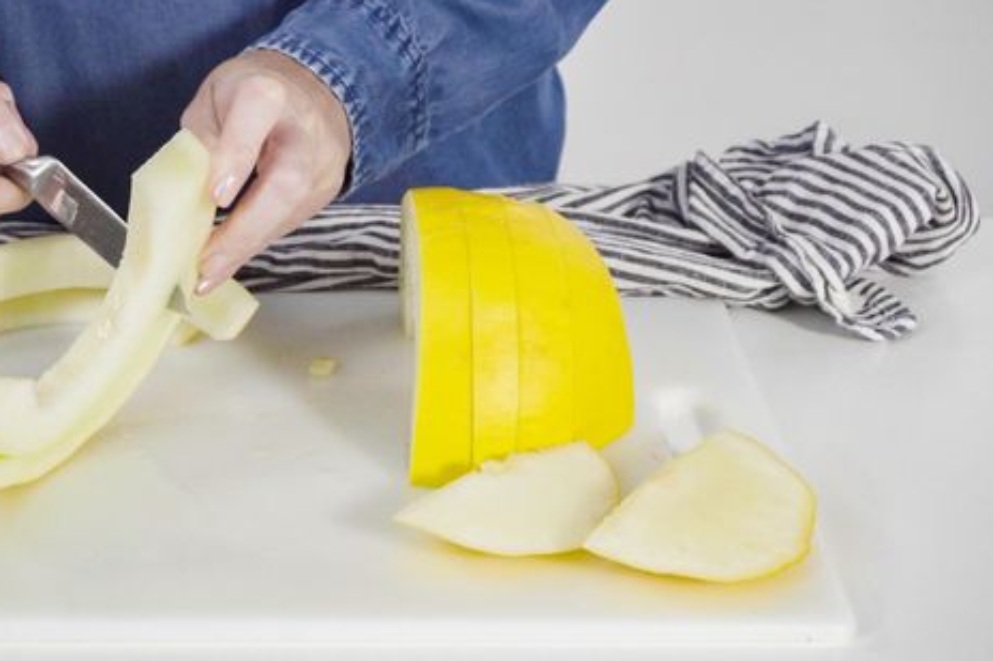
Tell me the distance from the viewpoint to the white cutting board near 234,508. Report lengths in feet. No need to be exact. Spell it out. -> four feet
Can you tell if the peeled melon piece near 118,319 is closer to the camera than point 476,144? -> yes
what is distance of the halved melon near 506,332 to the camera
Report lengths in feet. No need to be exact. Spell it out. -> four feet
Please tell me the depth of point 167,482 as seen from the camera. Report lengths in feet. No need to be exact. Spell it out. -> four feet
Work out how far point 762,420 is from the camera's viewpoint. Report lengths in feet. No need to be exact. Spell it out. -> five feet
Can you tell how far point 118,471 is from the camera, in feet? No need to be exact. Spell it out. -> four feet
